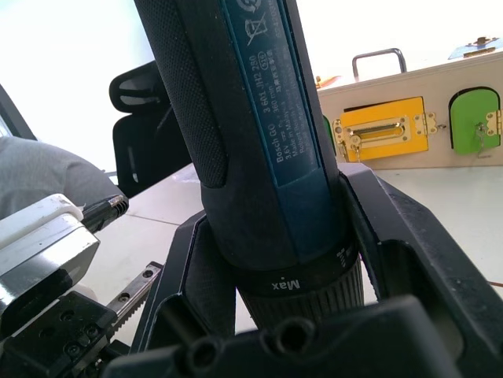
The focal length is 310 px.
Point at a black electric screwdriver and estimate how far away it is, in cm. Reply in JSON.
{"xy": [231, 57], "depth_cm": 5.8}
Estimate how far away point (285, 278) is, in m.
0.073
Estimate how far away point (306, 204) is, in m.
0.068
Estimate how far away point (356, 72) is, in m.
0.461
